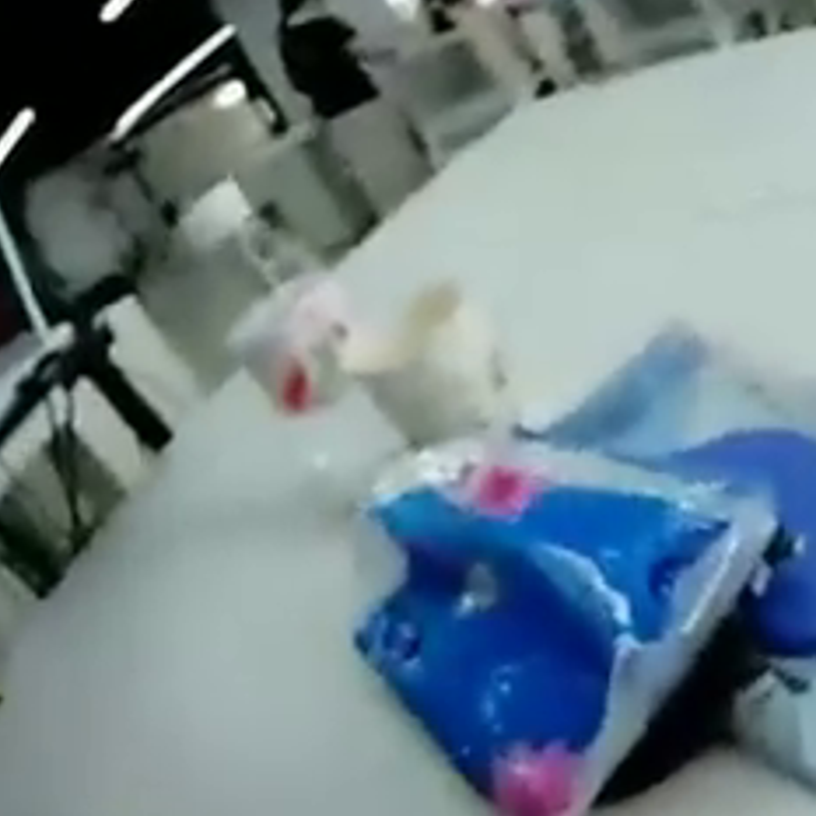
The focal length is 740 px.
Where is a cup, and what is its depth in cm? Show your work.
Position in the image: (429, 369)
Endpoints: (380, 410), (496, 338)
Size in the image = √((496 - 380)² + (410 - 338)²) = 137 px
True size ≈ 5.9 cm
Distance = focal length × true size / size in the image = 740 × 5.9 / 137 = 31.9 cm
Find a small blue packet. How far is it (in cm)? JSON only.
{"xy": [569, 586], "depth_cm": 19.6}
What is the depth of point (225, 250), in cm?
30.7
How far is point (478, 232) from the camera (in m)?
0.653
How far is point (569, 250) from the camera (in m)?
0.524
